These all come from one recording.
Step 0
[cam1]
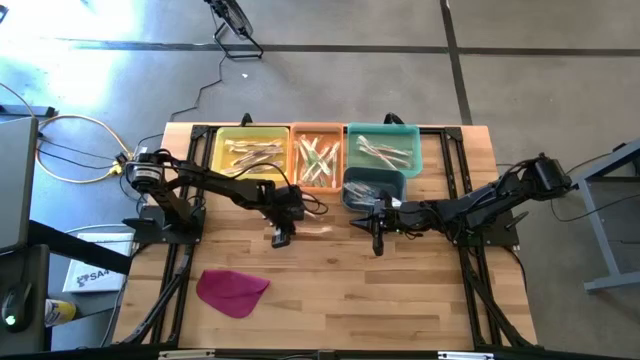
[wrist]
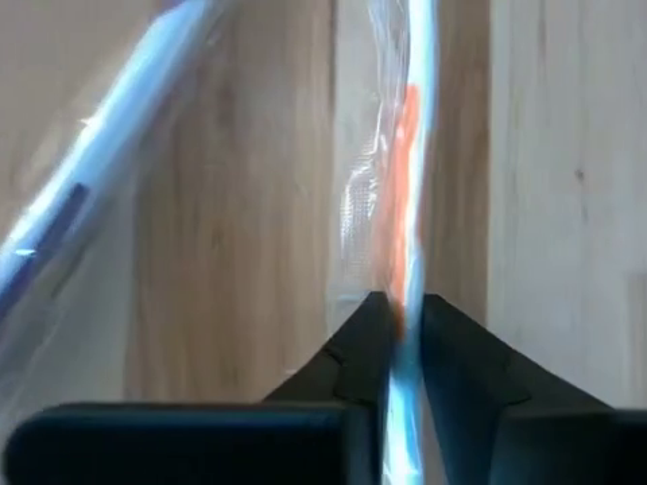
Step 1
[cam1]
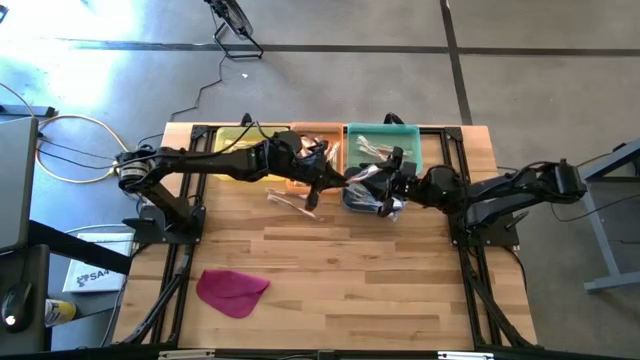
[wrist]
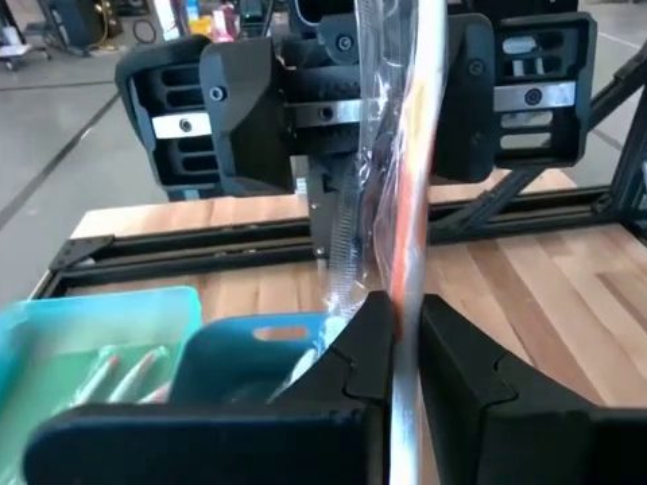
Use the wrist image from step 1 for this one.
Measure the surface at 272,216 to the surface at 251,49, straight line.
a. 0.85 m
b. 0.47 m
b. 0.47 m
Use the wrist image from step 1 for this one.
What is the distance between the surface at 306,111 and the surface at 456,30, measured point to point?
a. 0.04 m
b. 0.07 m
b. 0.07 m
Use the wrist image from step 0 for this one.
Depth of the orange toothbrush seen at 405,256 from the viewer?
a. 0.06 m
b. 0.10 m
b. 0.10 m
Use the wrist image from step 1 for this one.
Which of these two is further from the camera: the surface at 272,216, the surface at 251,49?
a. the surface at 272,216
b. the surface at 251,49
a. the surface at 272,216
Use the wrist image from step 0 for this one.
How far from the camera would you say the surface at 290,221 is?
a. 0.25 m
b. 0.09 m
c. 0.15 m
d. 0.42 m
b. 0.09 m
